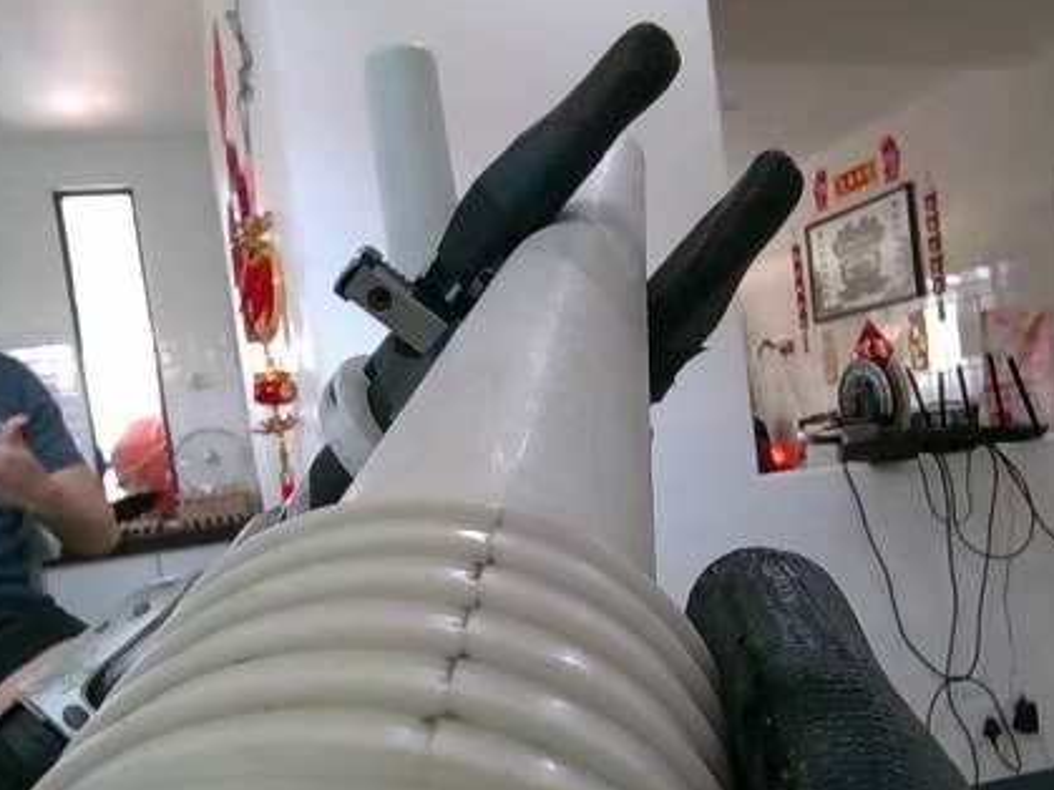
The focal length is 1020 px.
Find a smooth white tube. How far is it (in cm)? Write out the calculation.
Pixel: (398, 74)
Endpoints: (375, 165), (449, 154)
Size in pixels = sqrt((449 - 375)^2 + (165 - 154)^2) = 75 px
Physical size ≈ 2.2 cm
Distance = focal length * physical size / size in pixels = 1020 * 2.2 / 75 = 29.9 cm
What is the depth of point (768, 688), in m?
0.070
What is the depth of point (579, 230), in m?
0.232
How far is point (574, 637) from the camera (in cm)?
6.6
